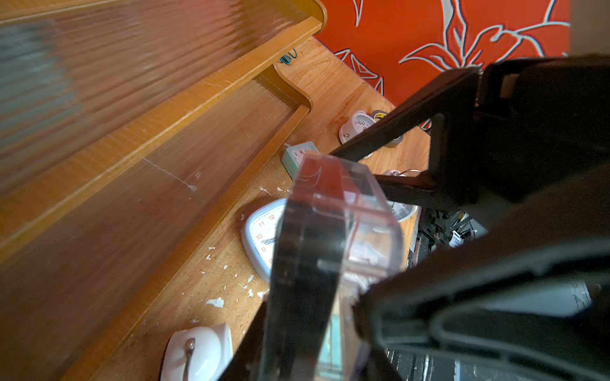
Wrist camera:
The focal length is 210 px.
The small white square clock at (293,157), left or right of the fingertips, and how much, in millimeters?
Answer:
left: 24 millimeters
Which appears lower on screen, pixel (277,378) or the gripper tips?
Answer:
pixel (277,378)
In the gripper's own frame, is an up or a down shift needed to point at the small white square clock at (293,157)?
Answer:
down
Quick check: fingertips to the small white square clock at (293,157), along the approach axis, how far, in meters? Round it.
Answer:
0.27 meters
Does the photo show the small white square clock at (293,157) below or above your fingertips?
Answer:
above
